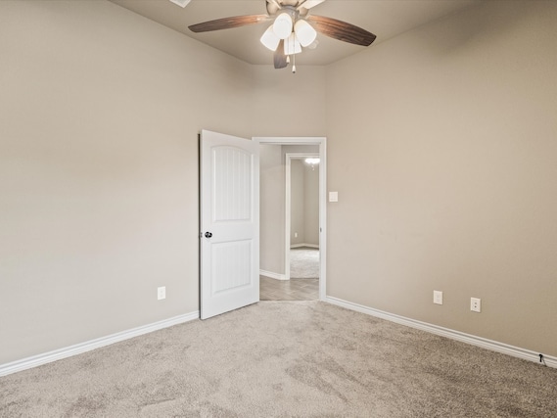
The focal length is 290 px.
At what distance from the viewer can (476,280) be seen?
252 cm

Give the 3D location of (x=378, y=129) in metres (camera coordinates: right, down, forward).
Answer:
(1.13, -0.90, 3.23)

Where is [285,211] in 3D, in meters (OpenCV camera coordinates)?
(0.13, 0.05, 4.87)

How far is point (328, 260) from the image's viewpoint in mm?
3748

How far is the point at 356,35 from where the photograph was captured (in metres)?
1.95

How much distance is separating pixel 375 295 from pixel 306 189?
231 inches

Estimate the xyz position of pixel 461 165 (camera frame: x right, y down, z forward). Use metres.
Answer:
(1.69, -0.40, 2.60)

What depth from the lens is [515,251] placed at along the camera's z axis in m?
2.31

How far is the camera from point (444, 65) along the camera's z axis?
2.70m

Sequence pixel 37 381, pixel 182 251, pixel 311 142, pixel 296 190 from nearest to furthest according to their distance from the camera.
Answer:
pixel 37 381, pixel 182 251, pixel 311 142, pixel 296 190

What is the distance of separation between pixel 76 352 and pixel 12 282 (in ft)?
2.49

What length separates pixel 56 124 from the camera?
239cm

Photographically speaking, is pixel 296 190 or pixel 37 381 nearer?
pixel 37 381

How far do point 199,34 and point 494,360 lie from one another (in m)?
4.08

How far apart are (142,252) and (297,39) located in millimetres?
2317

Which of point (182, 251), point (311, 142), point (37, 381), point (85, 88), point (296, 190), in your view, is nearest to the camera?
point (37, 381)

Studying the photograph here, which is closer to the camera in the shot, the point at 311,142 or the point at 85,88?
the point at 85,88

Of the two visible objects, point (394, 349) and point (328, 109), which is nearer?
point (394, 349)

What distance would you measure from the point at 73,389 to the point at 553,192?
373 cm

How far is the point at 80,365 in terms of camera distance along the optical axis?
231 centimetres

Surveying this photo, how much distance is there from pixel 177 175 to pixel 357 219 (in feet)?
6.90

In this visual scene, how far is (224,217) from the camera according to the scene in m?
3.42

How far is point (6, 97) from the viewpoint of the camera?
220 cm
